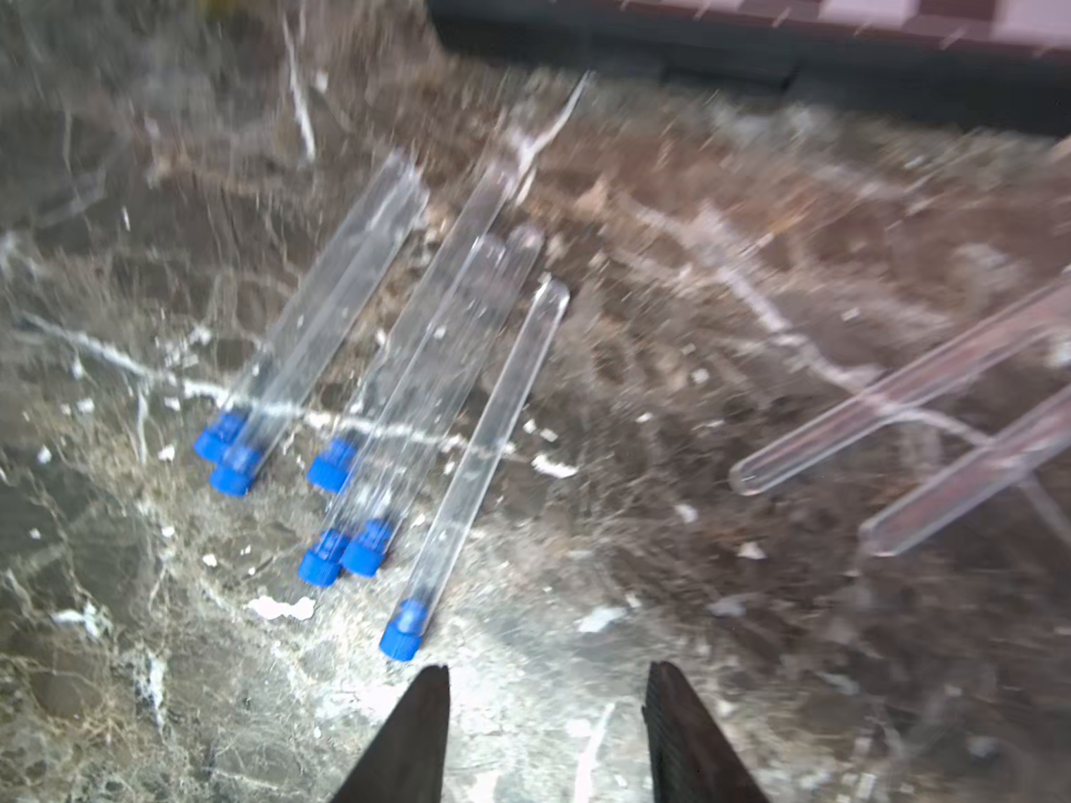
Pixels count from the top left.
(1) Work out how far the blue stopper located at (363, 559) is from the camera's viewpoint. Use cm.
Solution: about 19.3 centimetres
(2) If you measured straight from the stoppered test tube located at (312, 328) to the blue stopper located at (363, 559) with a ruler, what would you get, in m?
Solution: about 0.108 metres
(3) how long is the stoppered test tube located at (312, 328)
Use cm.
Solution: about 16.8 centimetres
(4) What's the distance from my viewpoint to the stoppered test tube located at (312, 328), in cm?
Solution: about 22.4 centimetres
